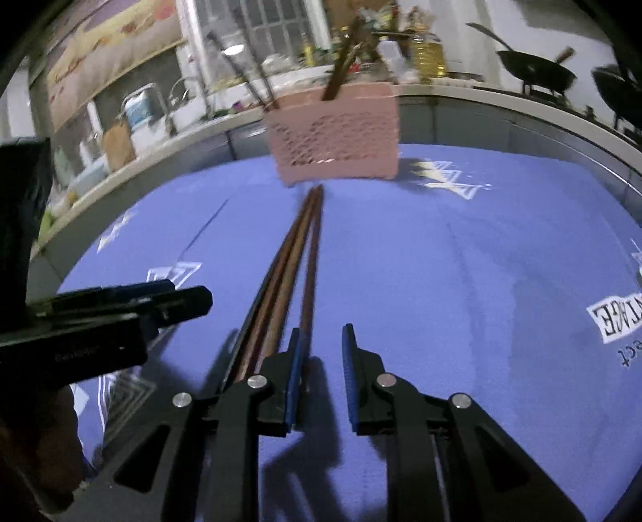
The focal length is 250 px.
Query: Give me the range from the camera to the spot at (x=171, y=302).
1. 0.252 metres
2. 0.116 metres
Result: 2
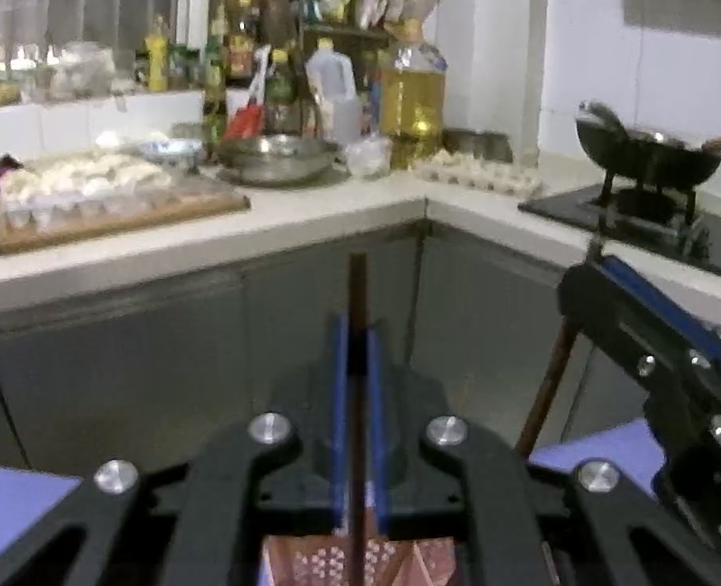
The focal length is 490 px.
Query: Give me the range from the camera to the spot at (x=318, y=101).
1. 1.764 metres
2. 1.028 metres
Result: 2
